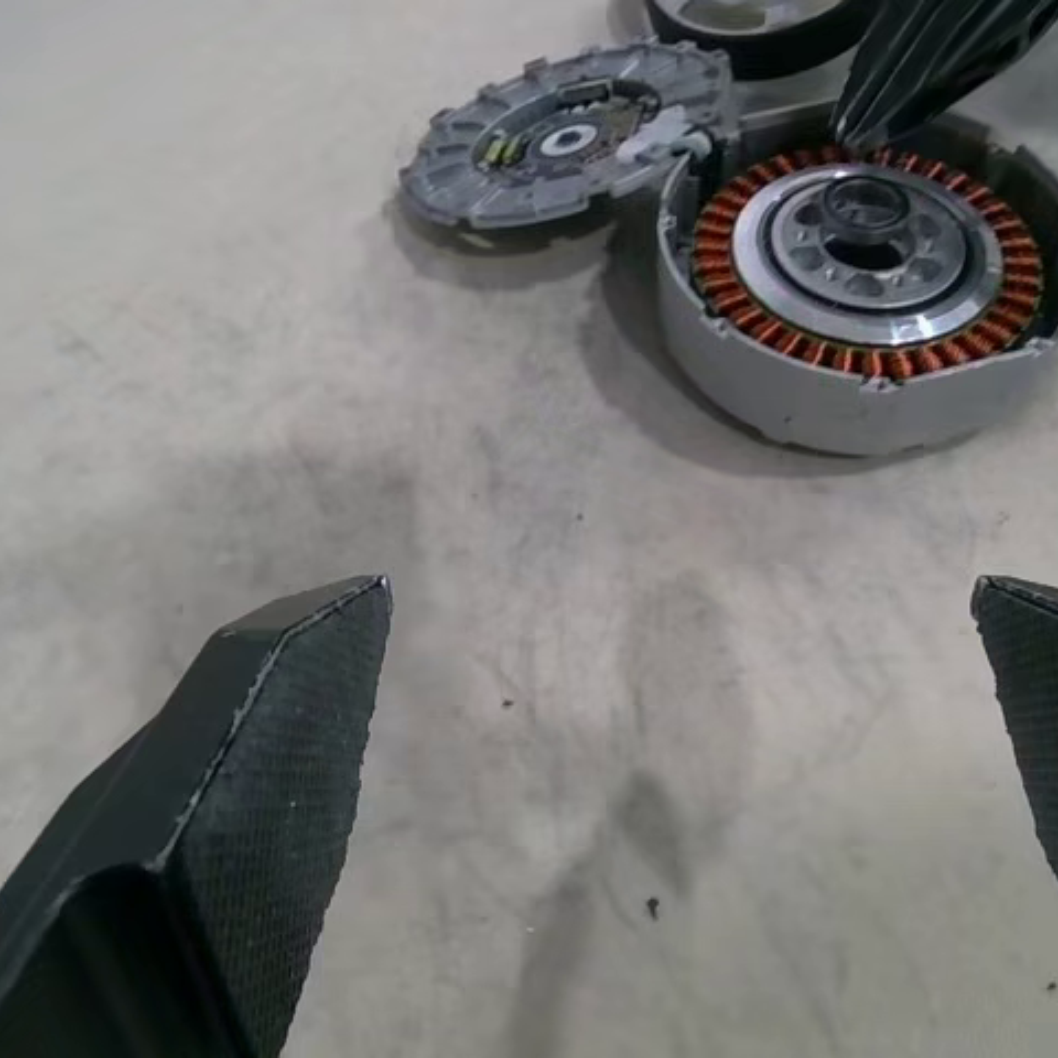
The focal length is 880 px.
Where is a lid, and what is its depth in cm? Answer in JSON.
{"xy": [549, 142], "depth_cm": 24.0}
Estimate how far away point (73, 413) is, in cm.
21.1
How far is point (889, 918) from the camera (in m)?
0.144
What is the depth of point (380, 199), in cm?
24.7
